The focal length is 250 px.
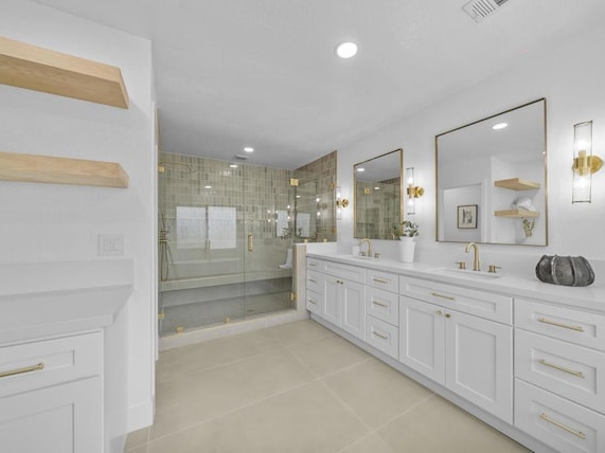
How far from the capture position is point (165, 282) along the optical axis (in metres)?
2.92

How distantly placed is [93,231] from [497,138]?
2882 mm

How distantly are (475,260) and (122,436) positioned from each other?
2565mm

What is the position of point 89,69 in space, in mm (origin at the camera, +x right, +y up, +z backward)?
(-1058, 785, -1244)

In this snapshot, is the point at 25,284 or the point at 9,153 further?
the point at 25,284

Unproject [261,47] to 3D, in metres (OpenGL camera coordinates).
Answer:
(-0.28, 1.22, -1.67)

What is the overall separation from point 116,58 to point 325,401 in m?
2.60

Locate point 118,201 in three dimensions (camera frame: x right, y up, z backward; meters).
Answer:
(-1.09, 0.15, -1.48)

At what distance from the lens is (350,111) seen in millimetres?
2586

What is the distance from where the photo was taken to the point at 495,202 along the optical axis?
1908 millimetres

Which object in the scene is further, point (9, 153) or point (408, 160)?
point (408, 160)

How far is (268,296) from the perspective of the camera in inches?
137

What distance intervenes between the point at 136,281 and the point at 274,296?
2.20 m

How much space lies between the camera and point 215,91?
7.29ft

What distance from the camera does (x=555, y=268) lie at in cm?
141

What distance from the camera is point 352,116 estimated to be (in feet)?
8.87

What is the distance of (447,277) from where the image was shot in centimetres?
168

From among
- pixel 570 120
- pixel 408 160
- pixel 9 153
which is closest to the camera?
pixel 9 153

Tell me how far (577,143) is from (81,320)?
274cm

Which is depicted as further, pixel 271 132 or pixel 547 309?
pixel 271 132

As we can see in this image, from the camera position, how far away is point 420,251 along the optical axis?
8.19 ft

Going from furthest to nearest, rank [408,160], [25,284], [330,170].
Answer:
[330,170]
[408,160]
[25,284]

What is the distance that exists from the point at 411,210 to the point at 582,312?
1596 millimetres
